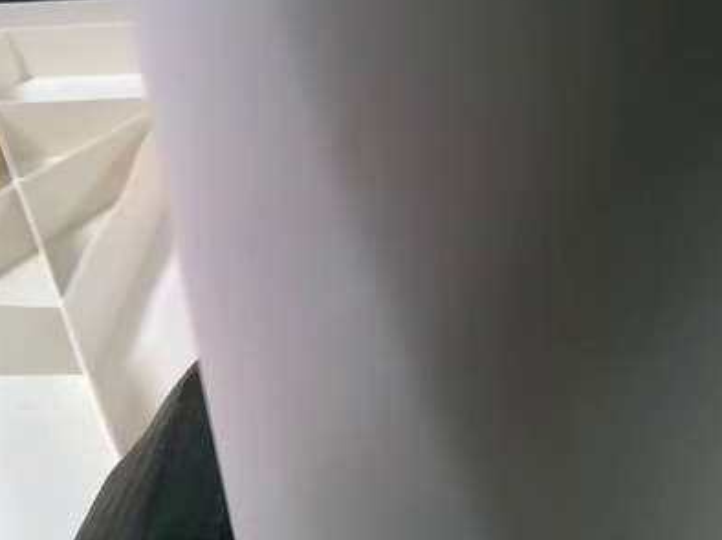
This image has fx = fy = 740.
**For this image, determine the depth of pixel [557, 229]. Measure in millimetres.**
49 mm.

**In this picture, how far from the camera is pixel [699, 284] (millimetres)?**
50 mm.

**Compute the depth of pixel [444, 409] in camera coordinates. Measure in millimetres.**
56 mm.

